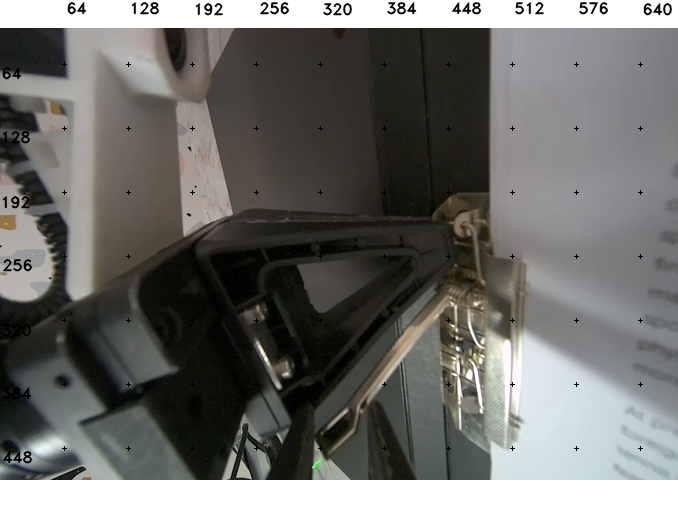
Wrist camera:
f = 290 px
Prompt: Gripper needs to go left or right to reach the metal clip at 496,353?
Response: Looks like right.

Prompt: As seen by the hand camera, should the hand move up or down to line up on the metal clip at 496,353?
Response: Needs to go up.

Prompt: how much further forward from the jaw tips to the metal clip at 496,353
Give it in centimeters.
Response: Approx. 1.4 centimetres.

